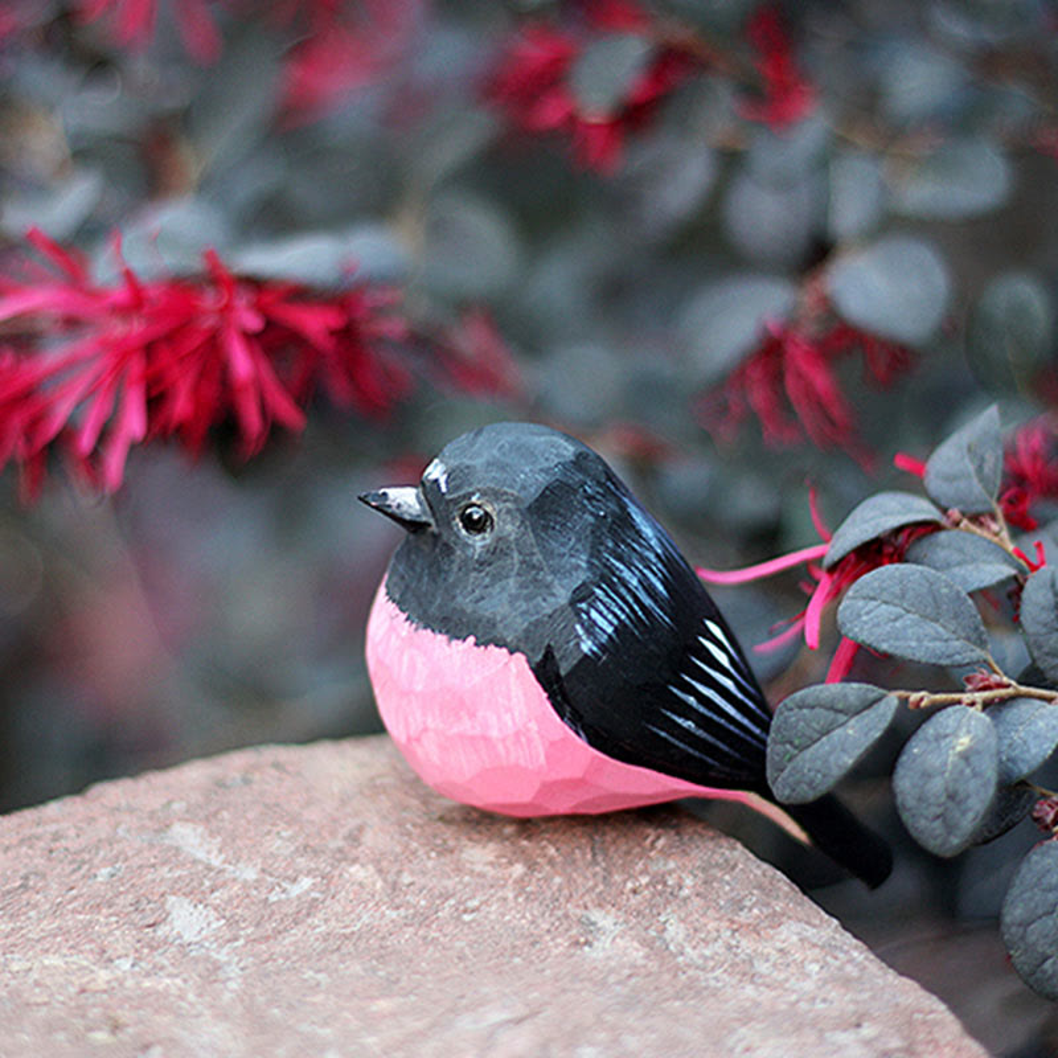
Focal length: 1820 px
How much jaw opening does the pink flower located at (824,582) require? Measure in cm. Somewhere near 3.6 cm.
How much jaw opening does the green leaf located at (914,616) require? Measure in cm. Somewhere near 1.4 cm.
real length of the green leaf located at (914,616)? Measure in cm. It measures roughly 2.2 cm.
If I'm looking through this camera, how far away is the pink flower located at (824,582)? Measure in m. The pink flower located at (824,582) sits about 0.294 m away.
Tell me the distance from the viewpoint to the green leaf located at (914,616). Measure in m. It's 0.270 m away.
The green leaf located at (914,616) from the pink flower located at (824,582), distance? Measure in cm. About 2.6 cm, straight-line.
